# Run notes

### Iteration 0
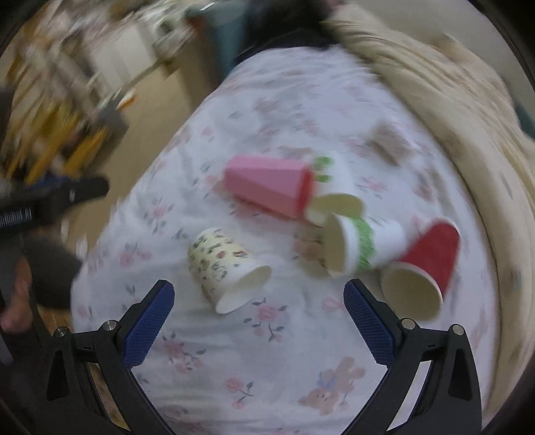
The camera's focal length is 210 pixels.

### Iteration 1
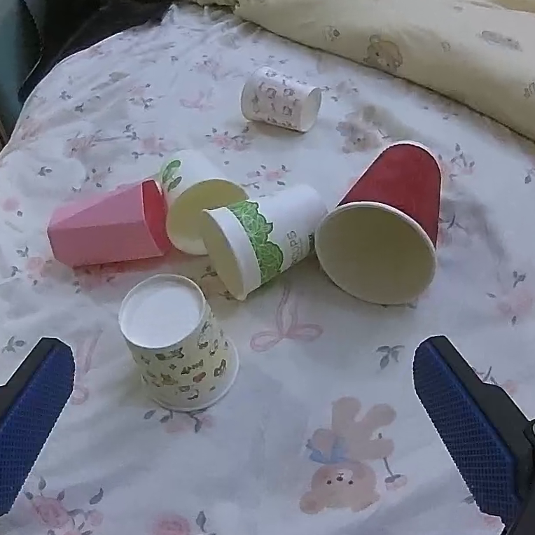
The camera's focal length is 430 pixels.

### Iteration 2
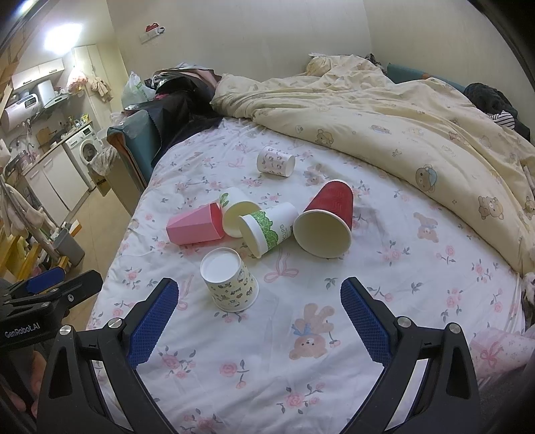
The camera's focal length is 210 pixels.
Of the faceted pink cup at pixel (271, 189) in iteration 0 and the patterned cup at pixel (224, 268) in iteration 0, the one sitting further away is the faceted pink cup.
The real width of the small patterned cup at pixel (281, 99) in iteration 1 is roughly 6 cm.
